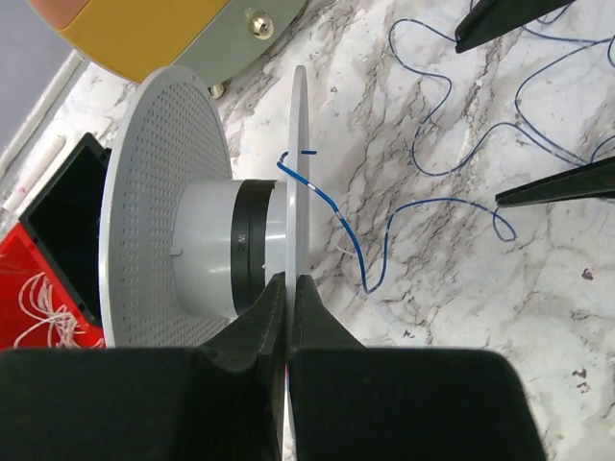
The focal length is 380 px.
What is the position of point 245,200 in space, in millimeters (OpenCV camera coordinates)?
(-32, -17, 187)

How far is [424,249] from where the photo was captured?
1.117 ft

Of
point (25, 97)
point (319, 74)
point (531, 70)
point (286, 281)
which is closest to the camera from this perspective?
point (286, 281)

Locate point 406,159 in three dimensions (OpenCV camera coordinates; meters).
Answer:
(0.089, -0.070, 0.350)

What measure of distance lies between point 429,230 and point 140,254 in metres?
0.259

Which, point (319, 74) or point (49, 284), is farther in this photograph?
point (49, 284)

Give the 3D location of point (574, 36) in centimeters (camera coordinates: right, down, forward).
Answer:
(22.3, -16.8, 31.5)

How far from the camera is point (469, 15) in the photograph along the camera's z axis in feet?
0.424

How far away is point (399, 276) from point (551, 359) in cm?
13.9

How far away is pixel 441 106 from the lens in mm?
343

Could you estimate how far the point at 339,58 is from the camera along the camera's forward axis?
14.74 inches

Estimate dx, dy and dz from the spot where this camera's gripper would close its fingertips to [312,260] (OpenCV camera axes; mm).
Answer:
(9, 6, 221)

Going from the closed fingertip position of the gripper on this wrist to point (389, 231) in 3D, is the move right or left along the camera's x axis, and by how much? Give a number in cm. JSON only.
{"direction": "right", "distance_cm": 8.0}

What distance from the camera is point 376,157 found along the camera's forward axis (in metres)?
0.358

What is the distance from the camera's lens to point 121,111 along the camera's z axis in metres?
0.450

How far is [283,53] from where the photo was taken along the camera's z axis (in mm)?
392

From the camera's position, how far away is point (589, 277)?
0.302 m

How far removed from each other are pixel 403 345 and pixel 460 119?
0.691 feet

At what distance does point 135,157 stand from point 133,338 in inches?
2.73

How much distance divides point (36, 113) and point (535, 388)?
0.649m

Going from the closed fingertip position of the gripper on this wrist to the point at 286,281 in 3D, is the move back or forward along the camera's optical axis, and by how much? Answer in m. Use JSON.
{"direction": "back", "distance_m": 0.023}

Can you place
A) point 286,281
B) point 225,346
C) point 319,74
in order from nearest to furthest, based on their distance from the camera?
point 225,346
point 286,281
point 319,74

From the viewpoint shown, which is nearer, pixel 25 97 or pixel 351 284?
pixel 351 284

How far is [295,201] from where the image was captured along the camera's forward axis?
0.416 feet

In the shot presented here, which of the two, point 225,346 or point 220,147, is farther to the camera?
point 220,147

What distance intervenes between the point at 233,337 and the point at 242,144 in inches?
13.44

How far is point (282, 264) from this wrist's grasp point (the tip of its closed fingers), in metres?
0.033
